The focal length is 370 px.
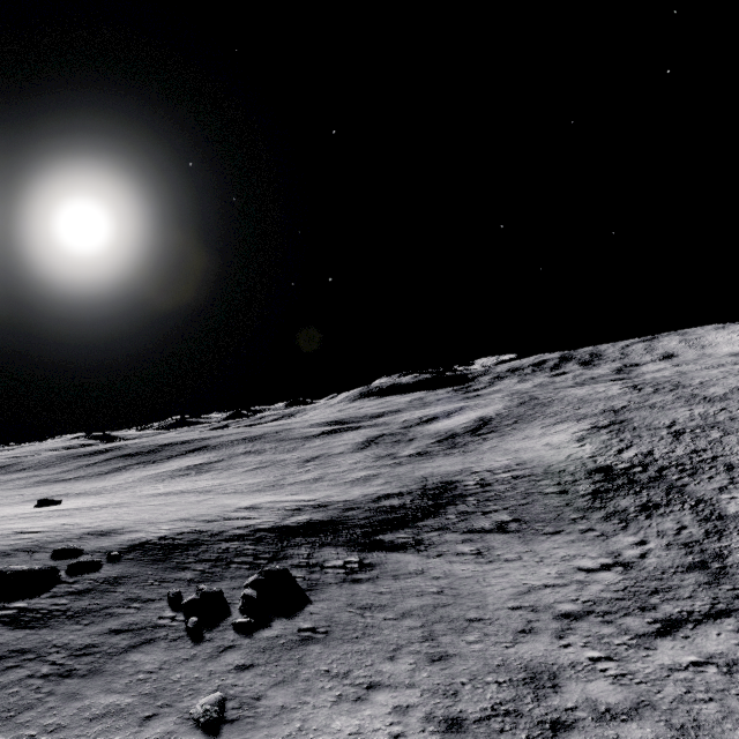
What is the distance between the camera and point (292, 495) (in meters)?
31.4

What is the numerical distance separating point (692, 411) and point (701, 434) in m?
11.7

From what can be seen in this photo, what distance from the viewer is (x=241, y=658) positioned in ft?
32.8

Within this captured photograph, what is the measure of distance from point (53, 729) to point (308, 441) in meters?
66.9

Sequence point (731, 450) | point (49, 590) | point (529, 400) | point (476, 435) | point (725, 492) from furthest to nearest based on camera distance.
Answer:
point (529, 400) > point (476, 435) > point (731, 450) > point (725, 492) > point (49, 590)

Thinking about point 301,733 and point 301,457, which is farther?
point 301,457

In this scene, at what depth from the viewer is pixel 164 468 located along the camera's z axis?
64812 mm

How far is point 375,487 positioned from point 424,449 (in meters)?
19.2

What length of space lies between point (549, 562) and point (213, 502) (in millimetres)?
23567

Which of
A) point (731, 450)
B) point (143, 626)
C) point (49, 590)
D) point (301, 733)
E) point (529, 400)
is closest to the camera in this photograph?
point (301, 733)

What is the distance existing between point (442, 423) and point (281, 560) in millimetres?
58719

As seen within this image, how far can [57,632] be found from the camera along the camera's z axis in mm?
10500

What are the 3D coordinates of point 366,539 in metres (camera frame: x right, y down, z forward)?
(-0.16, 9.46, 20.53)

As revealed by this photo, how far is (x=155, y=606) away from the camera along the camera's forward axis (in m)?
12.4

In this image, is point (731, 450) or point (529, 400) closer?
point (731, 450)

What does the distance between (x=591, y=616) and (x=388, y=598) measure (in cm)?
709

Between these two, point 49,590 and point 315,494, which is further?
point 315,494

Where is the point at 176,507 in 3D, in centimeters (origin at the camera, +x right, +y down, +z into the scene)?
(-1408, 1005, 2691)

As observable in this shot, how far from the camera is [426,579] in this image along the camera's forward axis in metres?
15.8

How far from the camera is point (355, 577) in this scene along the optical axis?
15.7 m

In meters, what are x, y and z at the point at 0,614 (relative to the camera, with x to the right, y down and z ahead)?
(-11.12, 7.40, 11.14)

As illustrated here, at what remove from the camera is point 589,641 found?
11414 millimetres

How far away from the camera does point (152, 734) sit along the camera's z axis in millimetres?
7297
